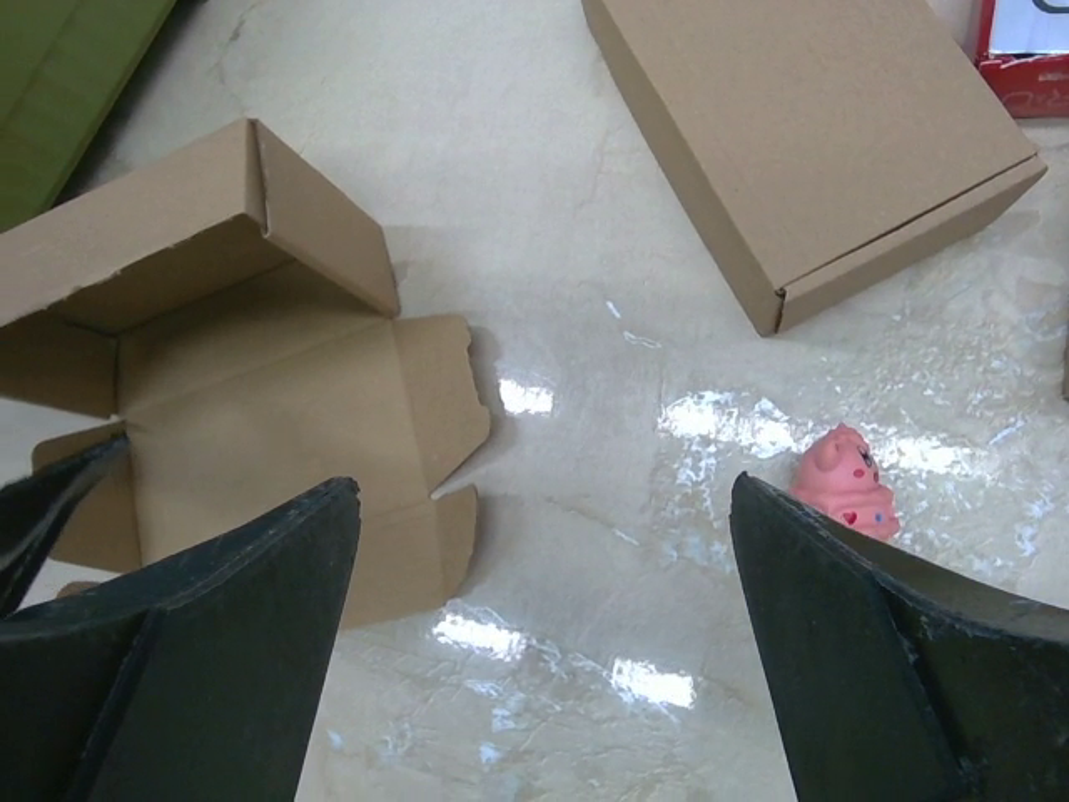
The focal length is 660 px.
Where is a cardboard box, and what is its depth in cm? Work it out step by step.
Pixel: (206, 301)
Edges: (37, 462), (465, 322)
Size in the image = sqrt((465 - 37)^2 + (462 - 322)^2) = 450 px
Actual size ≈ 22.0 cm
Depth = focal length * actual size / size in the image = 660 * 22.0 / 450 = 32.3 cm
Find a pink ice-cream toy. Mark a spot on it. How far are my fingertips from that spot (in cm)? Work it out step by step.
Where the fingertips would meet: at (541, 490), depth ≈ 14.9 cm
Pink ice-cream toy: at (837, 480), depth ≈ 22.6 cm
Ahead = object depth - fingertip depth = 22.6 - 14.9 = 7.7 cm
Right of the fingertips ≈ 10.1 cm
Down from the fingertips ≈ 0.6 cm
Distance = sqrt(ahead^2 + right^2 + down^2) = sqrt(7.7^2 + 10.1^2 + 0.6^2) = 12.7 cm
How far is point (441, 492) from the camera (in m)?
0.305
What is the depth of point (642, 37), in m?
0.249
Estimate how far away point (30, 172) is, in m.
0.353
